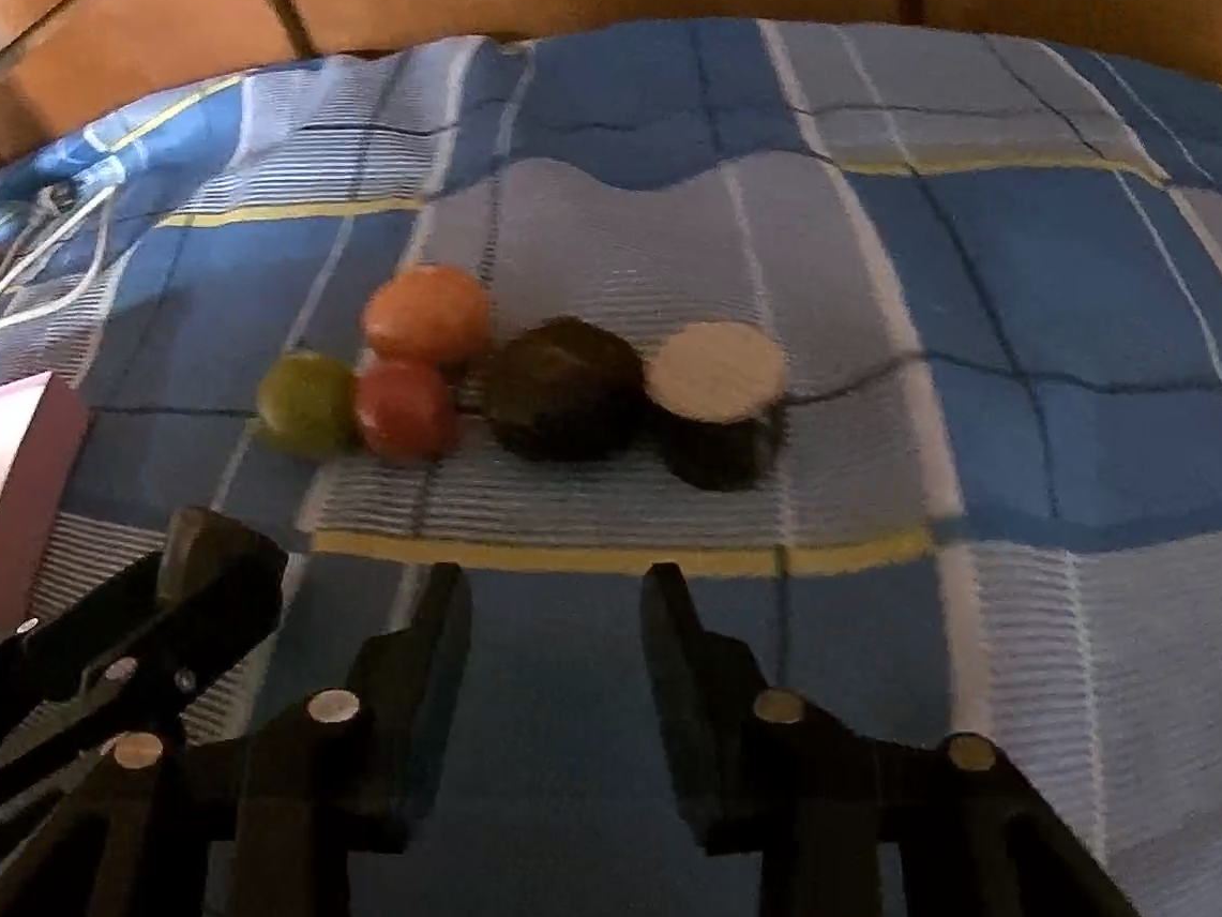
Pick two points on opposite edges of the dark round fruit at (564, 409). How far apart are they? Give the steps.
Real span ≈ 3.8 cm
Edge pixels: (564, 317), (564, 460)
Apparent span = 460 - 317 = 143 px
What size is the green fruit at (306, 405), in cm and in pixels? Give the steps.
Real span ≈ 3.1 cm
Edge pixels: (306, 350), (306, 456)
Apparent span = 456 - 350 = 106 px
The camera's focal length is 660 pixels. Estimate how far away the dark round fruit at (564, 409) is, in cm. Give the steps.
Depth = focal length × real span / apparent span = 660 × 3.8 / 143 = 17.5 cm
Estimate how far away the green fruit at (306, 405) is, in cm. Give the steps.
Depth = focal length × real span / apparent span = 660 × 3.1 / 106 = 19.3 cm
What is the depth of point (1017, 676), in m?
0.102
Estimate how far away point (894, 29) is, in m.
0.279
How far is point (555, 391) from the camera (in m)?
0.165
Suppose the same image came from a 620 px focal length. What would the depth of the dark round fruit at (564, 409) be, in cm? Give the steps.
Depth = focal length × real span / apparent span = 620 × 3.8 / 143 = 16.5 cm
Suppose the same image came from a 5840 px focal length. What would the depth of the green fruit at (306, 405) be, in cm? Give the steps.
Depth = focal length × real span / apparent span = 5840 × 3.1 / 106 = 170.8 cm
